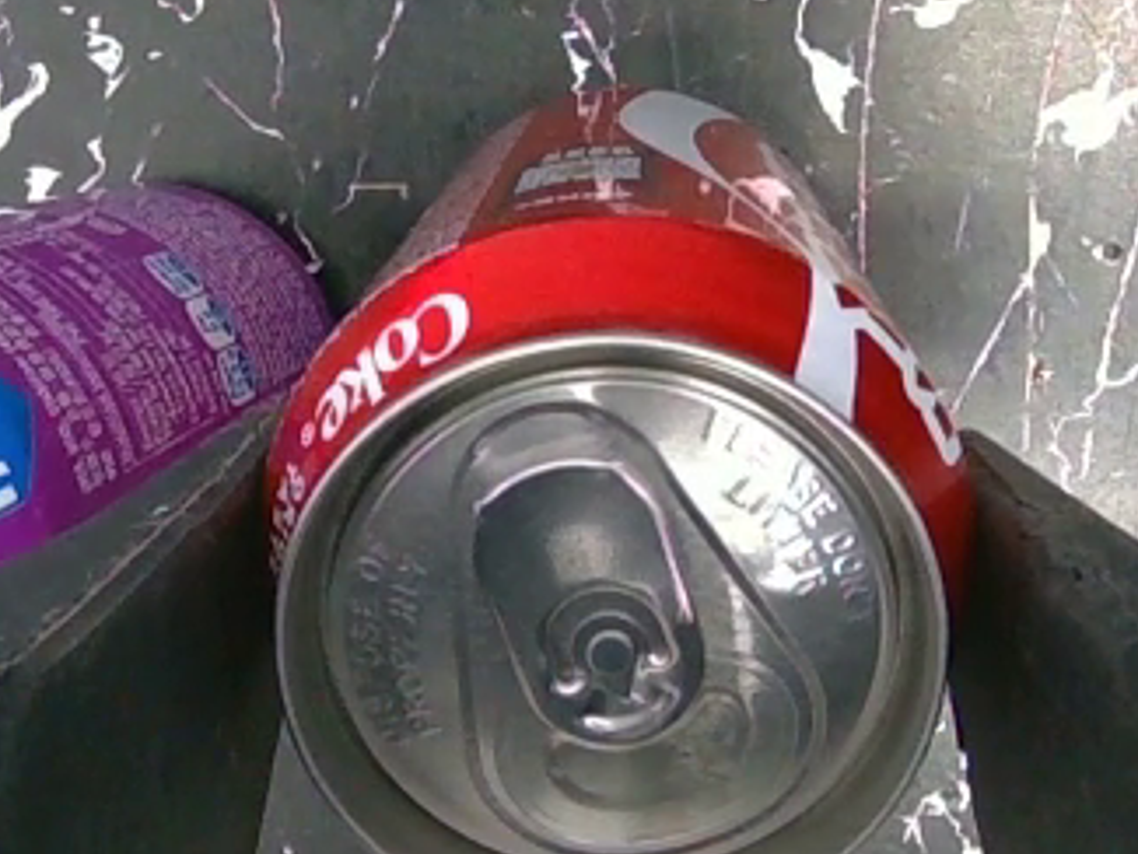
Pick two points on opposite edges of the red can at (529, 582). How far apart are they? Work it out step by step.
Real size ≈ 6.1 cm
Opposite edges: (296, 731), (905, 345)
Size in the image = √((905 − 296)² + (731 − 345)²) = 721 px
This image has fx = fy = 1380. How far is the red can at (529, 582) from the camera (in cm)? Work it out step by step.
Depth = focal length × real size / size in the image = 1380 × 6.1 / 721 = 11.7 cm
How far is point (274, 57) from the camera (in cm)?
23.4
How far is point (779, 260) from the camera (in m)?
0.12
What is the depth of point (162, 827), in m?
0.10
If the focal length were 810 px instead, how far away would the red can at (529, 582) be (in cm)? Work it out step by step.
Depth = focal length × real size / size in the image = 810 × 6.1 / 721 = 6.9 cm
